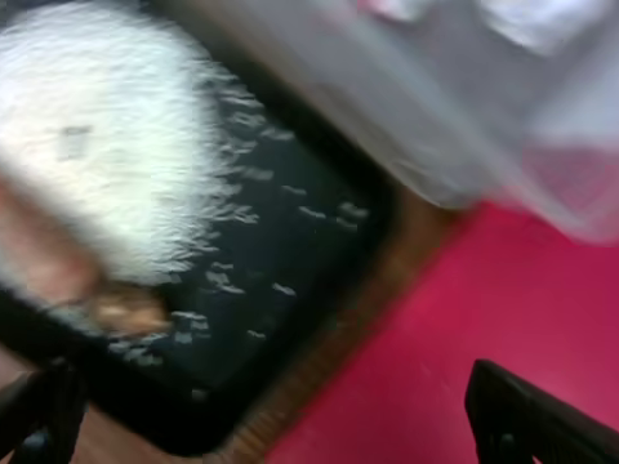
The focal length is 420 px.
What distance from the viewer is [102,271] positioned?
22.9cm

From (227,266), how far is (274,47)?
0.126 meters

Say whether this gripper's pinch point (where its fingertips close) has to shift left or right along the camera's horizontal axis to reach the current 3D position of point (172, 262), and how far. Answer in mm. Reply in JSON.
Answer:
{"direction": "left", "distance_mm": 71}

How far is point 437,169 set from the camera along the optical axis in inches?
9.94

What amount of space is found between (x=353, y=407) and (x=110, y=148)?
0.217 m

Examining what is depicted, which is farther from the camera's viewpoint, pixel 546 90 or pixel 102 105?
pixel 546 90

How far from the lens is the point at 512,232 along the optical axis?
0.902 ft

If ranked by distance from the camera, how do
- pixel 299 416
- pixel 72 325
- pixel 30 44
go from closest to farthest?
pixel 30 44, pixel 72 325, pixel 299 416

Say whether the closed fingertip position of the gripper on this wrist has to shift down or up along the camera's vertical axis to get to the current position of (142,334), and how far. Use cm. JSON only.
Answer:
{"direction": "down", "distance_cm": 2.7}

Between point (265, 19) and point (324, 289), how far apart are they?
0.517 ft

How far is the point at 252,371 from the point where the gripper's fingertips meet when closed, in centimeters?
17.3

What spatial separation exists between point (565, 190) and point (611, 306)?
90mm

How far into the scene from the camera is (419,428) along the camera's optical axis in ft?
0.932

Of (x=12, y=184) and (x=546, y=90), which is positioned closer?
(x=12, y=184)

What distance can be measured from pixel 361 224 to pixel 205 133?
4.16 inches

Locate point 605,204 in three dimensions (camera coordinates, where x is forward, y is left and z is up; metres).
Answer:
(0.284, -0.190, 0.018)

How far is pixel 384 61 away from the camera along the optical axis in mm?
240

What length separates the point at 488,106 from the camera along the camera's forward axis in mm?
256

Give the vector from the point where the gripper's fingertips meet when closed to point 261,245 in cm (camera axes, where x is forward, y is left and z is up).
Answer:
(15.2, 2.0, 2.6)

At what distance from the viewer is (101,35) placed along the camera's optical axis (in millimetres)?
213

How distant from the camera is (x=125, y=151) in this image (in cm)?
22.4

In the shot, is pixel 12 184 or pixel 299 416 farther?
pixel 299 416

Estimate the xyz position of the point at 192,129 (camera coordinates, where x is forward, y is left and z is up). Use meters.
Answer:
(0.229, 0.065, 0.057)

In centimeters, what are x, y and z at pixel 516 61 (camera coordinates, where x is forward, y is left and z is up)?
(25.4, -12.1, 10.0)

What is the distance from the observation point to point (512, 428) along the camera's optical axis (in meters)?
0.081

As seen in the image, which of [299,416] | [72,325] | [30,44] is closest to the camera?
[30,44]

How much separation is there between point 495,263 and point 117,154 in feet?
0.783
